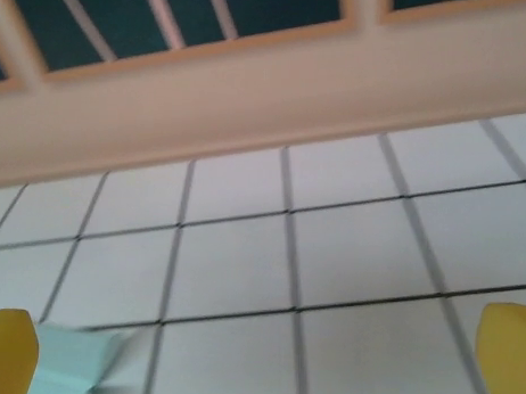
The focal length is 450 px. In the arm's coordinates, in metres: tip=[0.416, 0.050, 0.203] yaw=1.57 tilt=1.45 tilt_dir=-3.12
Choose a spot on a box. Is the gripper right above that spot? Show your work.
Box: pixel (64, 372)
Going straight down, the gripper lands: below the image
Error right in the image: about -0.169 m
Error up in the image: about 0.121 m
Image right, in the arm's axes = (cos(yaw), sin(yaw)) = (cos(1.57), sin(1.57)) = (0.001, 1.000)
Image up, in the arm's axes = (-sin(yaw), cos(yaw)) = (-1.000, 0.001)
Move = error right * image right + error up * image up = -0.169 * (0.001, 1.000) + 0.121 * (-1.000, 0.001) = (-0.121, -0.169) m
New position = tip + move = (0.416, 0.050) + (-0.121, -0.169) = (0.295, -0.119) m
Distance to move = sqrt((-0.121)^2 + (-0.169)^2) = 0.208 m
Lined up (within 0.02 m)? 0.208 >= 0.02, so no
